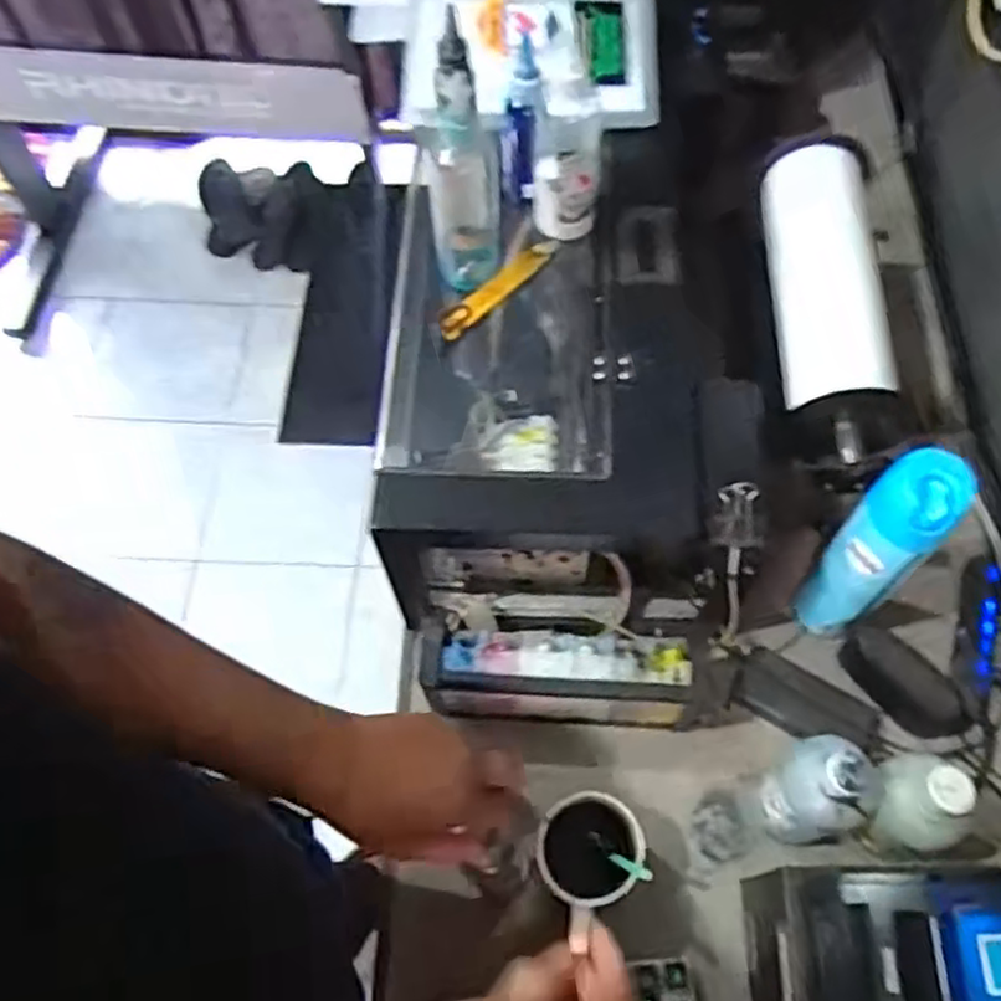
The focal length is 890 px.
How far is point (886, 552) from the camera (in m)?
0.727
